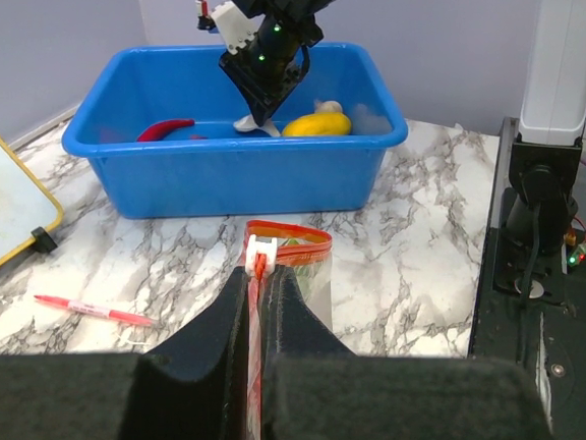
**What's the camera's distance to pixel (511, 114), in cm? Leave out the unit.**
76.4

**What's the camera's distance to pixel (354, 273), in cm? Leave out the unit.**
50.5

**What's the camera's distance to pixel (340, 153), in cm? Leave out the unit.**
49.9

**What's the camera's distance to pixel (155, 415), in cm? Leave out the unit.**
3.7

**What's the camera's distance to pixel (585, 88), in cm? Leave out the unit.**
40.3

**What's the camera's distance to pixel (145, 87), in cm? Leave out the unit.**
71.3

